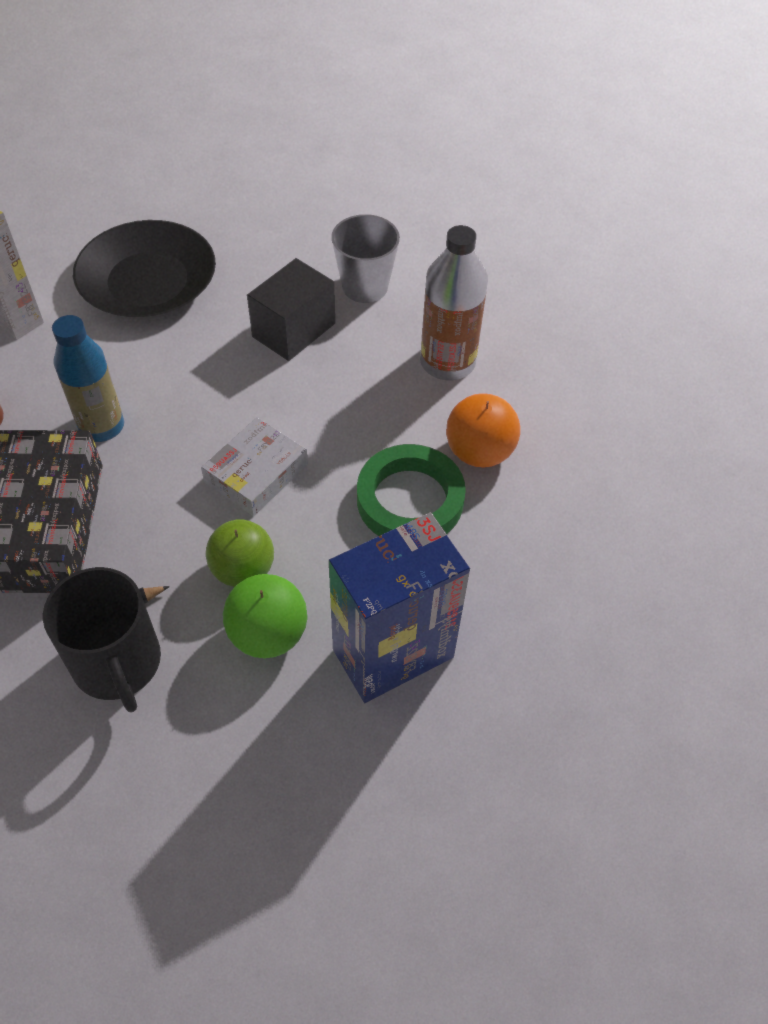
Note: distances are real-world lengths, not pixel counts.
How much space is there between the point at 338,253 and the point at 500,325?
209 mm

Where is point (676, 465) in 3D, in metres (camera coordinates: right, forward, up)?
(0.314, 1.057, 0.050)

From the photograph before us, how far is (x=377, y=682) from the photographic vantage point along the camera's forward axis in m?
0.872

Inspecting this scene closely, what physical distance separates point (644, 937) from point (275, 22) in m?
1.374

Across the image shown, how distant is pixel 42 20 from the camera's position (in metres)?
1.511

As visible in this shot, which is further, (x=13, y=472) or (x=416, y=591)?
(x=13, y=472)

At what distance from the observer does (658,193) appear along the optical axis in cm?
131.1

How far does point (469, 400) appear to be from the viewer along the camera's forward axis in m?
1.015

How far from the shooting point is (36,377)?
110.7 cm

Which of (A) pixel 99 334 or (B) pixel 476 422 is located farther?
(A) pixel 99 334

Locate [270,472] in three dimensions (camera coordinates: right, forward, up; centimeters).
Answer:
(-11.6, 100.6, 4.0)

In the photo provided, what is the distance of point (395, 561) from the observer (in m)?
0.789

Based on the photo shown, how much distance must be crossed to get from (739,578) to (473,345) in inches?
14.67

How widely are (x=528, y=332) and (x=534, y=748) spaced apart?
0.512 metres

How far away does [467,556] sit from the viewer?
98.7cm

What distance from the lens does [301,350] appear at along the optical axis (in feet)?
3.727
